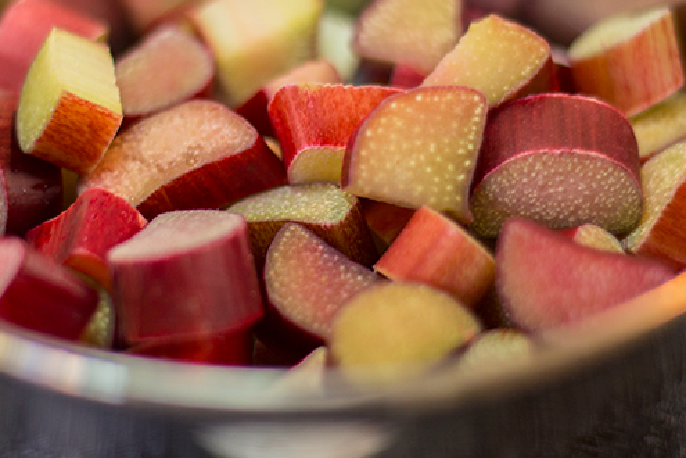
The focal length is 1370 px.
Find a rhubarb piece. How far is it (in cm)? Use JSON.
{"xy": [187, 160], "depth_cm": 23.2}
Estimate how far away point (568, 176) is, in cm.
22.1
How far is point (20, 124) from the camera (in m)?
0.235
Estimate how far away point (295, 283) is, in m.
0.212
